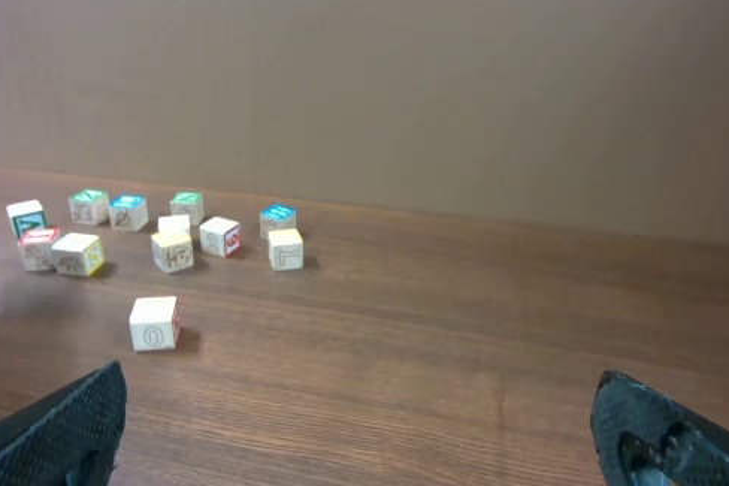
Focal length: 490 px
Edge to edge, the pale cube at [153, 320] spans 0.034 metres.
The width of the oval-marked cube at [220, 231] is 0.039 metres.
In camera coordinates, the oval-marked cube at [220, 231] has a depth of 0.495 metres.
